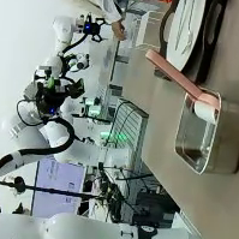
- How far off is pixel (145, 234) from whoever took this picture?
A: 1.13 m
B: 2.12 m
- A
- Pixel (29, 122) — depth?
A: 0.28 m
B: 0.48 m
C: 1.38 m
D: 0.81 m
- C
- How far back from the lens is the plate at pixel (192, 19)?
A: 1.93 m
B: 0.97 m
- B
- Roughly how far is the plate at pixel (192, 19) from pixel (103, 59) in the actual scene?
A: 2.66 m
B: 1.78 m
C: 3.98 m
- C
- What's the camera depth reading for pixel (174, 130)?
A: 1.01 m
B: 0.54 m
- A
